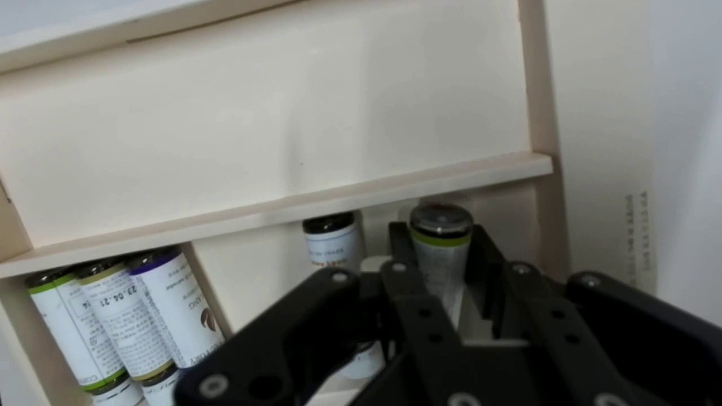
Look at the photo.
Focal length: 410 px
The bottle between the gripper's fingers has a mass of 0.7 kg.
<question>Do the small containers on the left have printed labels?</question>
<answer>Yes, they do.</answer>
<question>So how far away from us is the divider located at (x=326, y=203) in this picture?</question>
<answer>18.1 cm</answer>
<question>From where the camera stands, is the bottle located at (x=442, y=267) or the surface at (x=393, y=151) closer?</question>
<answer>the bottle located at (x=442, y=267)</answer>
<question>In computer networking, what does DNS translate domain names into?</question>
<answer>IP addresses</answer>
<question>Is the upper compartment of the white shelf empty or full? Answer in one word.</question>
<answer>Empty</answer>
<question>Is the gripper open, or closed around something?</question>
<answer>Closed around a small bottle</answer>
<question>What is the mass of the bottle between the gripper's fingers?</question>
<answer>The bottle's mass is 0.7 kg.</answer>
